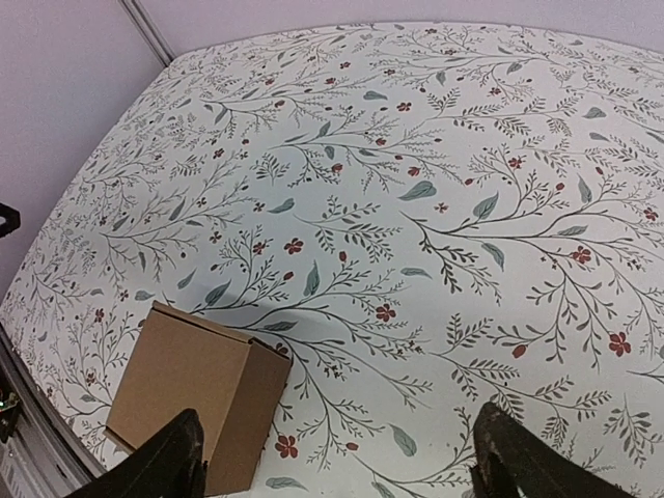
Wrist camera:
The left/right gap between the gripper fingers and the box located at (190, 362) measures 9.5 cm to the left.
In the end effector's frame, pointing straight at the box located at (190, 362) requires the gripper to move down.
